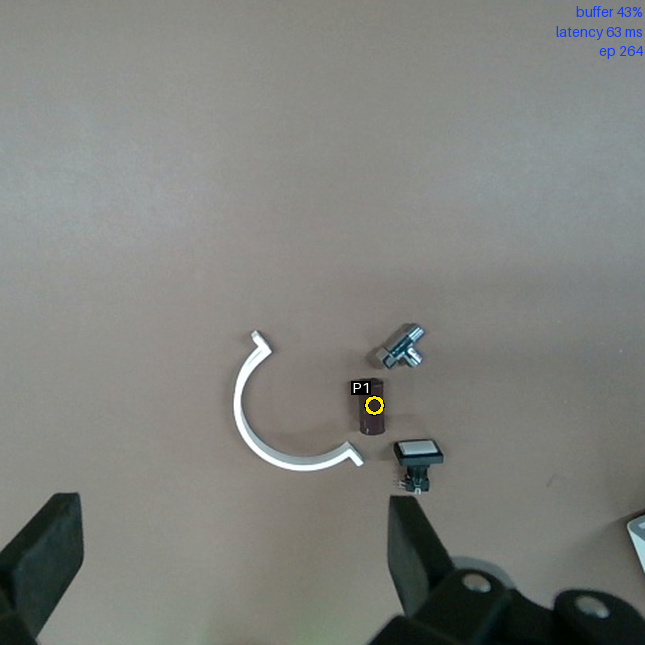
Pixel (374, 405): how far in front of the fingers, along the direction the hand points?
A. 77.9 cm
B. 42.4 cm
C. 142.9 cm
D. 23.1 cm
B

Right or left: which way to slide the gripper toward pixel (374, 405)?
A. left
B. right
B

